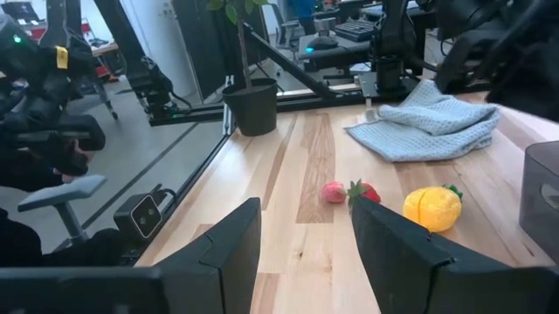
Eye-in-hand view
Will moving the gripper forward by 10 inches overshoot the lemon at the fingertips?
yes
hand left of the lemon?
yes
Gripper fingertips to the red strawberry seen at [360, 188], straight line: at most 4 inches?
no
